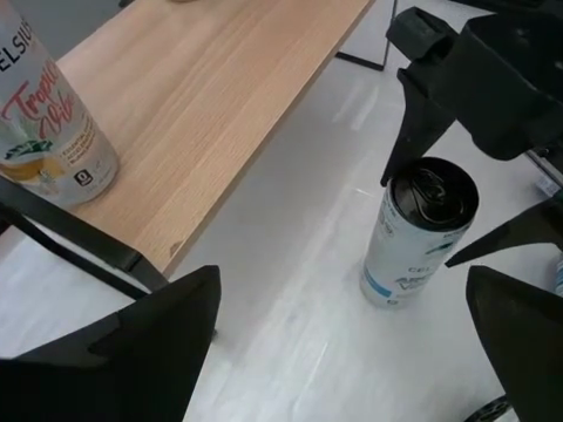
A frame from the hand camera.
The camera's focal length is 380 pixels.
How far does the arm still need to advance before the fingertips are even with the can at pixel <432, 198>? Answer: 125 millimeters
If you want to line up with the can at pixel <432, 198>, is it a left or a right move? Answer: right
